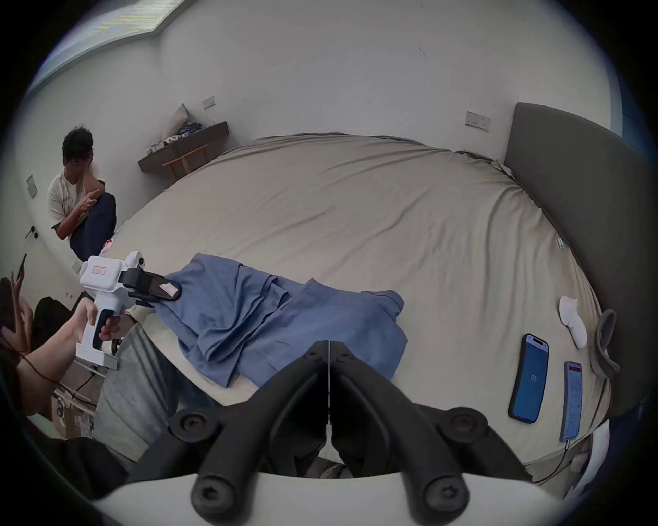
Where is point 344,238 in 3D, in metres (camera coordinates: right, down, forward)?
(0.033, -0.052, 0.404)

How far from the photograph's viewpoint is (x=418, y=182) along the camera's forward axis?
59.3cm

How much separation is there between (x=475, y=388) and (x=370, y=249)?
12.09 inches

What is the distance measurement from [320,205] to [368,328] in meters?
0.376

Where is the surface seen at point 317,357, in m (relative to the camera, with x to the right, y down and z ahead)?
(-0.005, 0.045, 0.087)

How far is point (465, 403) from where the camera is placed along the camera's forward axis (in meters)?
0.174

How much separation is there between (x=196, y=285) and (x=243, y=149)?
4.134 feet

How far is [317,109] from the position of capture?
111.1 centimetres

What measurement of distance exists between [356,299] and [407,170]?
65.4 cm

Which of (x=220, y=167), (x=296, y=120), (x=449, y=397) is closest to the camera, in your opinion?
(x=449, y=397)

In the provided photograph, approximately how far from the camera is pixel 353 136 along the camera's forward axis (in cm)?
114.4

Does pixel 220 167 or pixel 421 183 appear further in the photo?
pixel 220 167

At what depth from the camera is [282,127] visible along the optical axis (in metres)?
1.282

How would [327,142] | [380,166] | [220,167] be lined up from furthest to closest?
[327,142]
[220,167]
[380,166]

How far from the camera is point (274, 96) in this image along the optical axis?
108.6 centimetres

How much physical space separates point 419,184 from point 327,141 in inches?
29.26

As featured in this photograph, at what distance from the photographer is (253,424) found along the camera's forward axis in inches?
1.77

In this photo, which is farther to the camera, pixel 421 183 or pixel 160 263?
pixel 421 183

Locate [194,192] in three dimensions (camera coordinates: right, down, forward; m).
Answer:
(-0.600, -0.317, 0.701)

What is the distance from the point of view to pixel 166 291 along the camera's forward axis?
249 millimetres

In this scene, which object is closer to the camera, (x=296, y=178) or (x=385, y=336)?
(x=385, y=336)

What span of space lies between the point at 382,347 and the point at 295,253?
247 millimetres

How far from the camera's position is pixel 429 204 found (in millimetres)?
485
